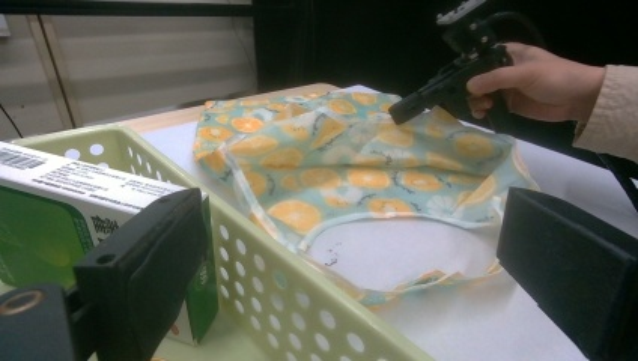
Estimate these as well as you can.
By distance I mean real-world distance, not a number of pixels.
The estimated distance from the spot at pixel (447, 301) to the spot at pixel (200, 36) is 166 centimetres.
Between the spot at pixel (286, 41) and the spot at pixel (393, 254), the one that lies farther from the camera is the spot at pixel (286, 41).
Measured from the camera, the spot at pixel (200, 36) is 155 centimetres away.
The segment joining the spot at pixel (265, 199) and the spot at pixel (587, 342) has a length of 27 centimetres.
